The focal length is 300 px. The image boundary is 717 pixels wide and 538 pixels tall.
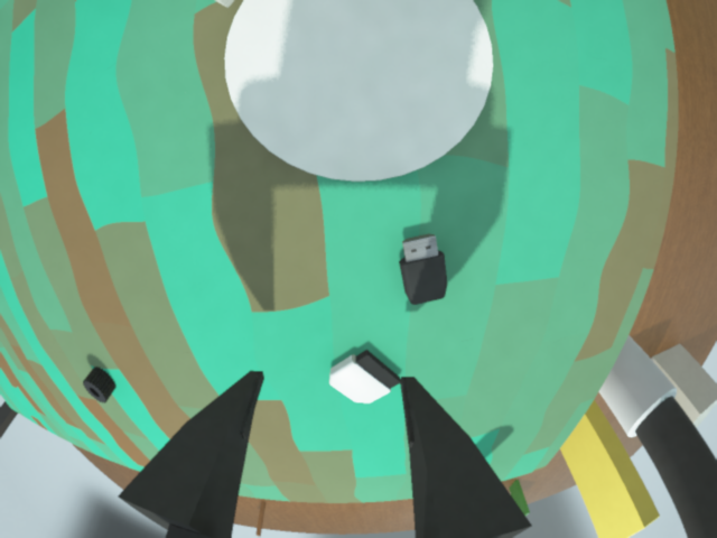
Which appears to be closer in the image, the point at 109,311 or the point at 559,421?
the point at 109,311

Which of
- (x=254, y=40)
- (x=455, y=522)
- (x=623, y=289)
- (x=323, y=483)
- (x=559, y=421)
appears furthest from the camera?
(x=323, y=483)

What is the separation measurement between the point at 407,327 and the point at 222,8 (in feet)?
0.56

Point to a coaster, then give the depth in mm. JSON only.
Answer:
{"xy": [359, 81], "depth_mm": 93}

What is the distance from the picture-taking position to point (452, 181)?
0.376 ft

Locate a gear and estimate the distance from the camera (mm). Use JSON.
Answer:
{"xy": [100, 385], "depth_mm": 158}

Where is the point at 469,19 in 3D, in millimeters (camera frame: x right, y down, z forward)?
(43, -96, 80)

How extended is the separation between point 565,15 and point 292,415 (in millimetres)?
276

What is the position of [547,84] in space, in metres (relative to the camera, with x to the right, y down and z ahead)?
(0.082, -0.080, 0.093)

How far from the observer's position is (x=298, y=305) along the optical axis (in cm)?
14.0

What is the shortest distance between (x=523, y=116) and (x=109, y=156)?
7.61 inches

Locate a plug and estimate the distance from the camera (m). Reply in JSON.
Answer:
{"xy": [422, 269], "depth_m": 0.124}

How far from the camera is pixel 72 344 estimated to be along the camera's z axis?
0.16 m

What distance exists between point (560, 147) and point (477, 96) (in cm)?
4.9

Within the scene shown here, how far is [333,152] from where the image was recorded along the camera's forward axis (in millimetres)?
106

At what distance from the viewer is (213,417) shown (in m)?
0.09

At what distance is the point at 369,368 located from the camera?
0.496ft

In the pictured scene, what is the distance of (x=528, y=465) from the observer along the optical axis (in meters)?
0.25

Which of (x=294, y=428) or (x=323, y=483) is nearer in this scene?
(x=294, y=428)

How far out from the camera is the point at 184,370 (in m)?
0.16
